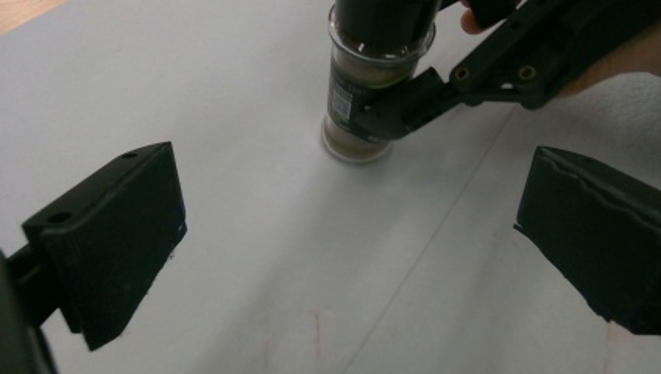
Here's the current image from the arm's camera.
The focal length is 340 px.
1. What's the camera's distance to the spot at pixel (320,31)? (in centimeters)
24.0 centimeters
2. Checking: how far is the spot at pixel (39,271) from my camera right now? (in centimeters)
5.5 centimeters
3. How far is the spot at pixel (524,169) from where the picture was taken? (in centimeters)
19.5 centimeters
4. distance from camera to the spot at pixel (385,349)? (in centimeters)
14.7 centimeters
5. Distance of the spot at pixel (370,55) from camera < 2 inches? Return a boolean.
false
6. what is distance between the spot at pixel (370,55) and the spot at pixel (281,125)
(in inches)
3.5 inches
